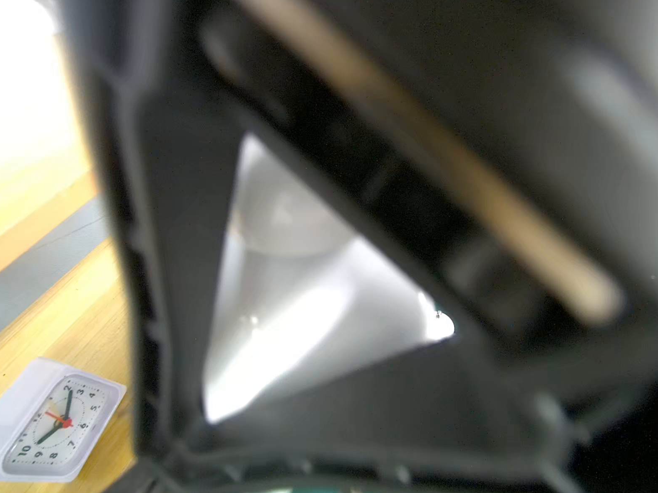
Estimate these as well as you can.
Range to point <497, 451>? 5.0cm
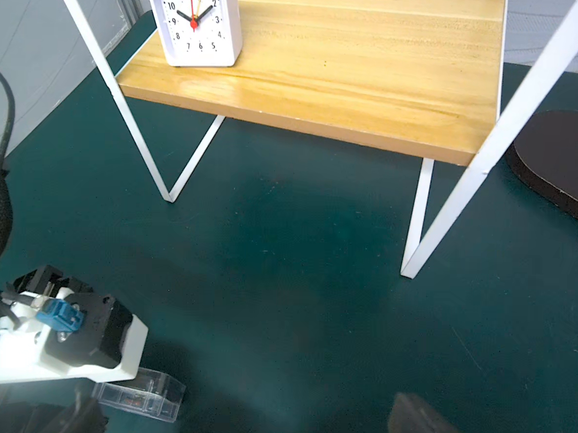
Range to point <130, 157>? 46.1cm
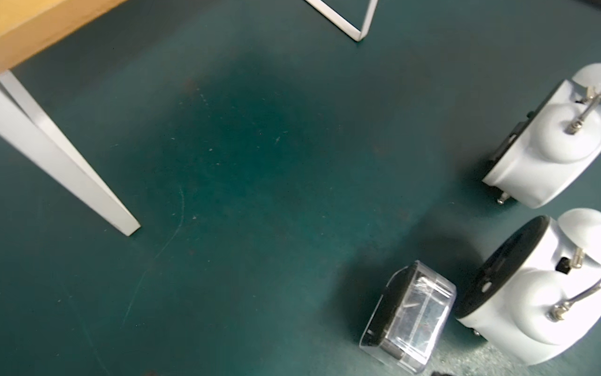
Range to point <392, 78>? 32.9cm
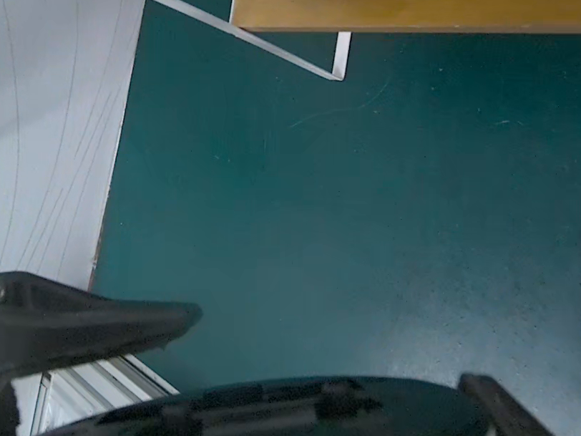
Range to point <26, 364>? 13.3cm
